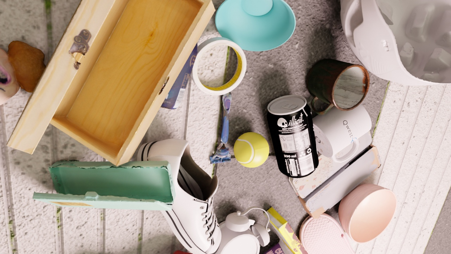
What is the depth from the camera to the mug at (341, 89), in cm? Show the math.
Edge pixels: (305, 83), (369, 83)
Physical size parallel to the image plane ≈ 12.2 cm
Size in the image = 369 - 305 = 64 px
Focal length ≈ 320 px
Depth = focal length · physical size / size in the image = 320 · 12.2 / 64 = 61.0 cm
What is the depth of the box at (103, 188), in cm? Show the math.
Edge pixels: (34, 192), (174, 197)
Physical size parallel to the image plane ≈ 20.1 cm
Size in the image = √((174 - 34)² + (197 - 192)²) = 140 px
Depth = focal length · physical size / size in the image = 320 · 20.1 / 140 = 45.9 cm
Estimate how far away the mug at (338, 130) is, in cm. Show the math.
Edge pixels: (313, 127), (371, 127)
Physical size parallel to the image plane ≈ 11.8 cm
Size in the image = 371 - 313 = 58 px
Depth = focal length · physical size / size in the image = 320 · 11.8 / 58 = 65.1 cm
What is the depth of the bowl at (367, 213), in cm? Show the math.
Edge pixels: (367, 183), (367, 241)
Physical size parallel to the image plane ≈ 14.1 cm
Size in the image = 241 - 183 = 58 px
Depth = focal length · physical size / size in the image = 320 · 14.1 / 58 = 77.8 cm
